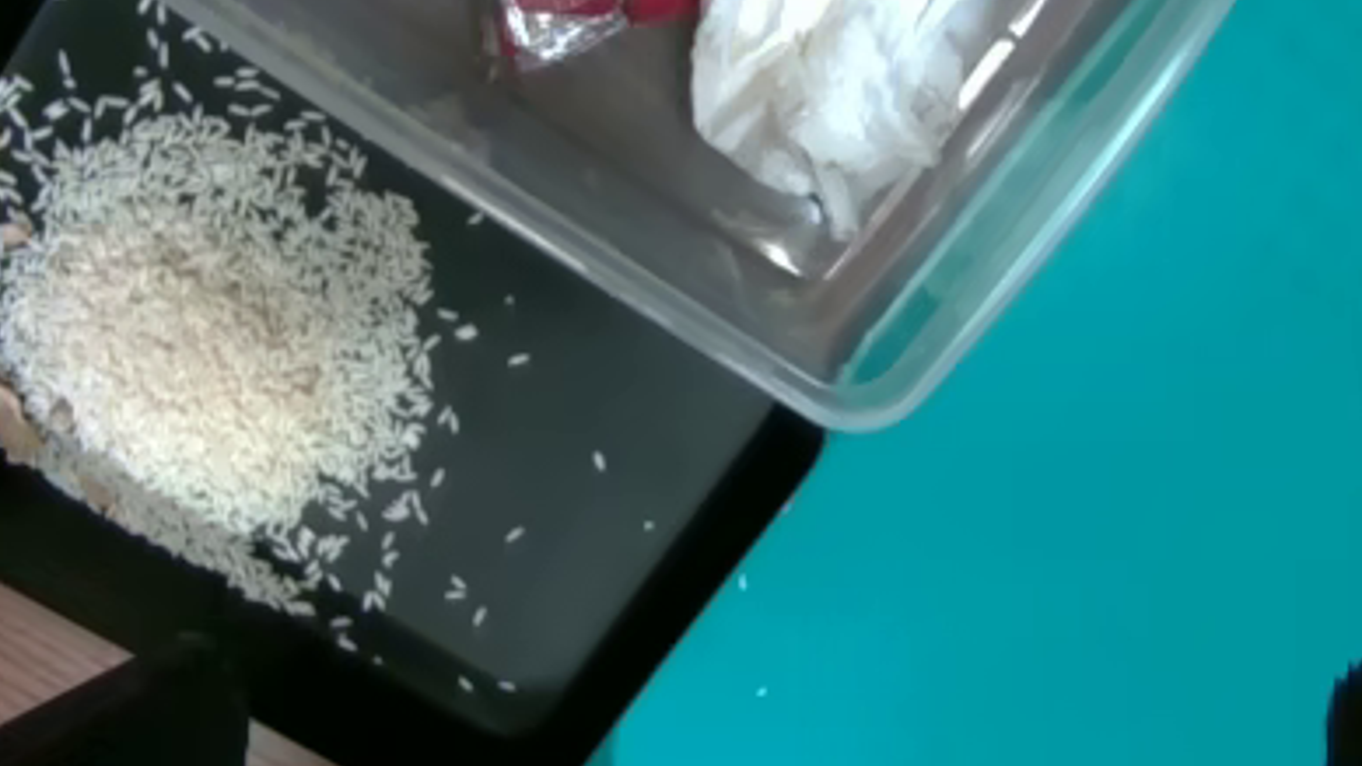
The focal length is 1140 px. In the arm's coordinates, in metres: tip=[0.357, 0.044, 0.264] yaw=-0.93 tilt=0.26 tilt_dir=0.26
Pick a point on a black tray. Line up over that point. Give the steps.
Black tray: pixel (481, 753)
Where the gripper would land: (704, 225)
Gap right in the picture ≈ -0.077 m
Gap up in the picture ≈ -0.183 m
Picture right, in the arm's axes = (cos(yaw), sin(yaw)) = (cos(-0.93), sin(-0.93)) = (0.598, -0.802)
Picture up, in the arm's axes = (-sin(yaw), cos(yaw)) = (0.802, 0.598)
Move = gap right · picture right + gap up · picture up = -0.077 · (0.598, -0.802) + (-0.183) · (0.802, 0.598) = (-0.193, -0.048) m
Target = tip + move = (0.357, 0.044) + (-0.193, -0.048) = (0.164, -0.004) m
Length of the move = √((-0.193)² + (-0.048)²) = 0.199 m
Lined up before the move (within 0.02 m)? 0.199 ≥ 0.02, so no
